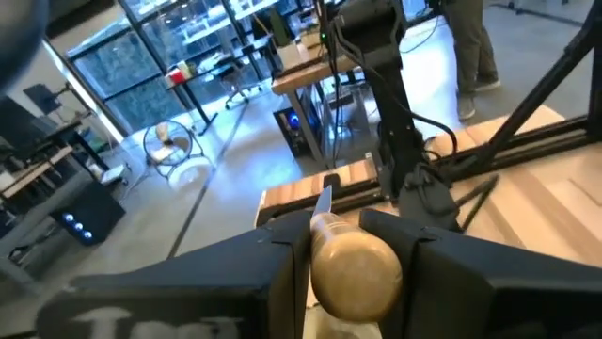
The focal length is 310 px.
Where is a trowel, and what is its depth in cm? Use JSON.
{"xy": [350, 268], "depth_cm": 6.2}
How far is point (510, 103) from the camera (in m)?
2.110
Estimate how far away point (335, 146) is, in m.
2.525
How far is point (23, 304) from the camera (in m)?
2.596
